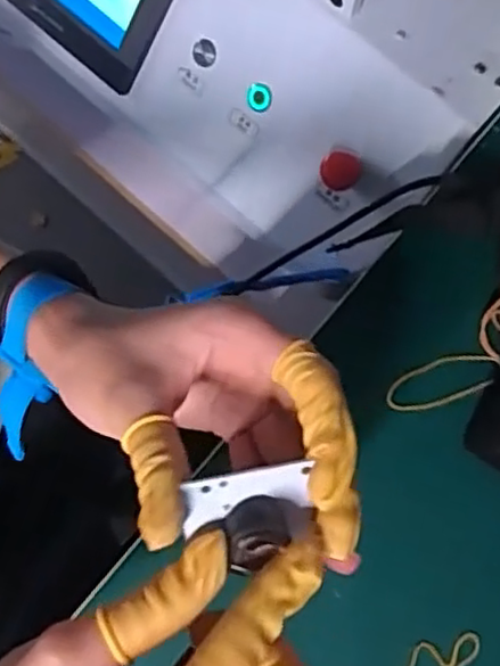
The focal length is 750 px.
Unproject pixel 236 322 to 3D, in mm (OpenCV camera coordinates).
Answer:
(-5, -4, 280)

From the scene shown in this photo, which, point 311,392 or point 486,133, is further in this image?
point 486,133

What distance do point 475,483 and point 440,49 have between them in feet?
1.000

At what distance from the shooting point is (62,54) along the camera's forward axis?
653mm

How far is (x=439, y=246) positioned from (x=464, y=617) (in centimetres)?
21.7

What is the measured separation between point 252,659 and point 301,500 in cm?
5.5

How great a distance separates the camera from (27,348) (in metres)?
0.331

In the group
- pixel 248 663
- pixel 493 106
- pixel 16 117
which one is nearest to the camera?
pixel 248 663

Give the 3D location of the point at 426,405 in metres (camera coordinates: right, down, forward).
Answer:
(0.107, 0.043, 0.453)

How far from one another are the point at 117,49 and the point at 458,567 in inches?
18.61

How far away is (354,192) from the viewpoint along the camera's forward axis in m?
0.568

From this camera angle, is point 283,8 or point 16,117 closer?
point 283,8

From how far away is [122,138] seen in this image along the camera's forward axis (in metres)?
0.676

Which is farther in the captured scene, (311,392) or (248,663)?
(311,392)

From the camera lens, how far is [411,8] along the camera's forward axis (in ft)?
1.764

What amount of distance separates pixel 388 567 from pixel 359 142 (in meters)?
0.300

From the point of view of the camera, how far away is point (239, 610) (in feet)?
0.759

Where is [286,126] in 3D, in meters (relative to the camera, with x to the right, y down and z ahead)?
(0.029, -0.162, 0.581)

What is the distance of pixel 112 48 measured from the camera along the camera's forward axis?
0.620 m

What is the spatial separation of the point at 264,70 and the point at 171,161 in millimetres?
121

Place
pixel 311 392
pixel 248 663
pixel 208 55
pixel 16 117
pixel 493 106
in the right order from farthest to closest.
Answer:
1. pixel 16 117
2. pixel 208 55
3. pixel 493 106
4. pixel 311 392
5. pixel 248 663

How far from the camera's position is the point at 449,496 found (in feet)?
1.490

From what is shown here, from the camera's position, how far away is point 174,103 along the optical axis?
61.8cm
